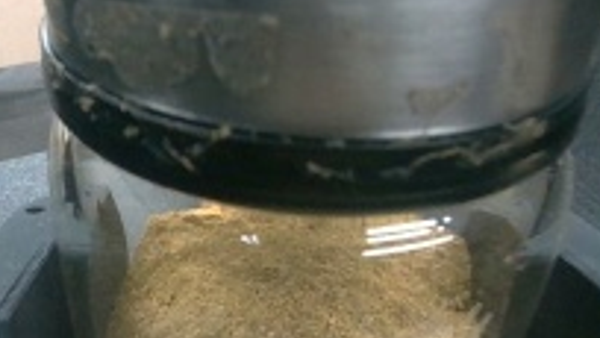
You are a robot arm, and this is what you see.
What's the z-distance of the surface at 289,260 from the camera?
66 mm
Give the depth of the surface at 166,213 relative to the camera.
65 mm
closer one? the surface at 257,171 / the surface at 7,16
the surface at 257,171
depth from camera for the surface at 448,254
69 mm
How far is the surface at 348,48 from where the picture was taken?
55 mm
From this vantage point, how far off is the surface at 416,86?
58 mm
